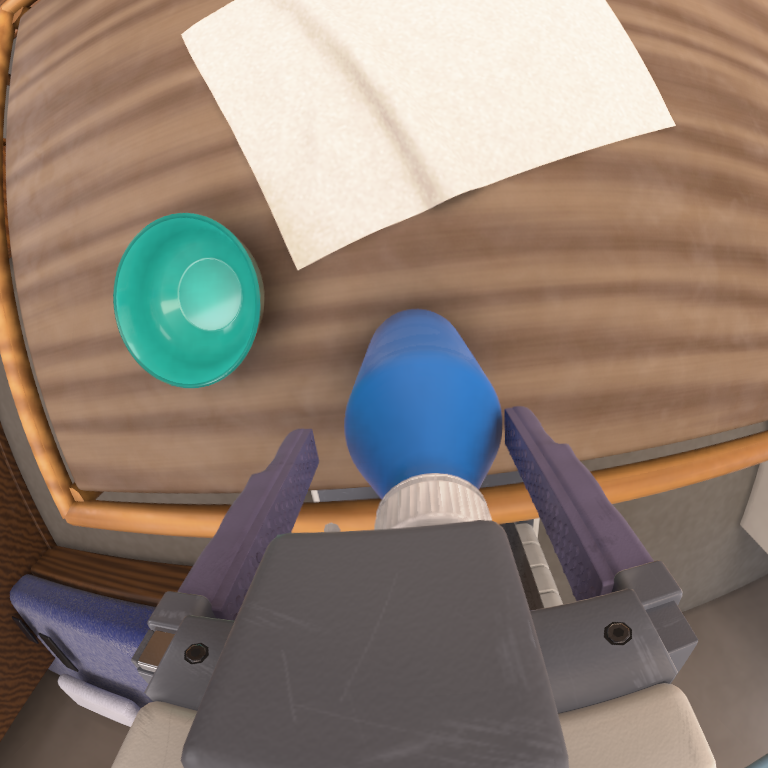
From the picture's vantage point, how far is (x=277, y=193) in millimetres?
268

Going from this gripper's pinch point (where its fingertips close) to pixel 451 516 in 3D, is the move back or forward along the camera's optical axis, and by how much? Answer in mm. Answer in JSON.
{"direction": "back", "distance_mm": 76}

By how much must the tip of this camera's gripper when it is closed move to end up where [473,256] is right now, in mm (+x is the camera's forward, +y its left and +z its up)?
(112, -55, 116)

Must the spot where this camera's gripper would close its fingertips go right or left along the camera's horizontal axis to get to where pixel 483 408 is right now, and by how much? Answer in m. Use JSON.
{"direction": "right", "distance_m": 0.028}

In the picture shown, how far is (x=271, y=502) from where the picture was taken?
0.115 meters

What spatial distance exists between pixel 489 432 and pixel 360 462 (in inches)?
2.03

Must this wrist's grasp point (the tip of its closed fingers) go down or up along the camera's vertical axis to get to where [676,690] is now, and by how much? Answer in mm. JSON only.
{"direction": "down", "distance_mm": 19}

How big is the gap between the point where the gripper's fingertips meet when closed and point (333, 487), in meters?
0.202

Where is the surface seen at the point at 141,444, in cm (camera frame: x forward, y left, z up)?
(34.7, 24.4, -6.1)

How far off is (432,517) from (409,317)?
0.178 metres

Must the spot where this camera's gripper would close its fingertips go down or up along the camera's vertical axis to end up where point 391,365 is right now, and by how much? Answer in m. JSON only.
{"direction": "up", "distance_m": 0.030}

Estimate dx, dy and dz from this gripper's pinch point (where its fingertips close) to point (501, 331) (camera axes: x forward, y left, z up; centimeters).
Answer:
(12.8, -7.9, 6.3)

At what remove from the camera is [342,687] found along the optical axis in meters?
0.027

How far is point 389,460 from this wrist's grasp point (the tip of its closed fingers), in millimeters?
38

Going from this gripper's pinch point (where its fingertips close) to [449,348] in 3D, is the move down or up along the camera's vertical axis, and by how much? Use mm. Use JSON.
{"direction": "up", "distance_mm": 38}

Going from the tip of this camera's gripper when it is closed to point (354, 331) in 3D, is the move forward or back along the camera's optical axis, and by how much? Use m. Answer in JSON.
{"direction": "forward", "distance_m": 0.134}

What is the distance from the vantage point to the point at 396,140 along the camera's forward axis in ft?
0.815

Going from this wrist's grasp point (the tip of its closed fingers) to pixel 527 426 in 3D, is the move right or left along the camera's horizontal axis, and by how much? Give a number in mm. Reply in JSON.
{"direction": "right", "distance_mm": 42}

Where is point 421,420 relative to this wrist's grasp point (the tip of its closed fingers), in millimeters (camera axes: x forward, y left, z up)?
(-32, -2, 10)
